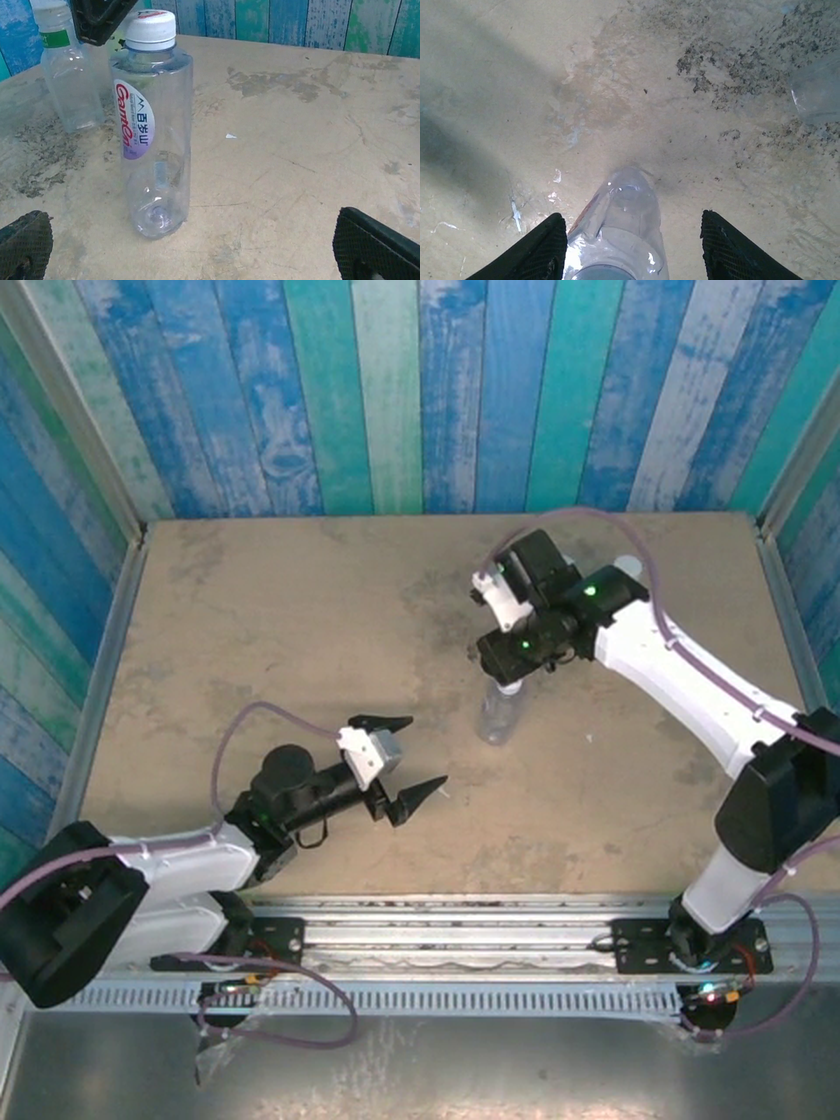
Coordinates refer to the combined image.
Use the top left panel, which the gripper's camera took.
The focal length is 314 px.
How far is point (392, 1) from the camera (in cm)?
57.0
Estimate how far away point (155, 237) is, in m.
0.270
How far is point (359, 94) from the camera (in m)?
0.456
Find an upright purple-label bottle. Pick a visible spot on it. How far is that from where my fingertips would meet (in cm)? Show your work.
Where the fingertips would meet: at (191, 226), depth ≈ 9.5 cm
Upright purple-label bottle: at (152, 141), depth ≈ 21.5 cm
Forward = object depth - fingertip depth = 21.5 - 9.5 = 12.0 cm
Right of the fingertips ≈ -2.6 cm
Down from the fingertips ≈ -1.7 cm
Total distance = √(forward² + right² + down²) = √(12.0² + (-2.6)² + (-1.7)²) = 12.4 cm
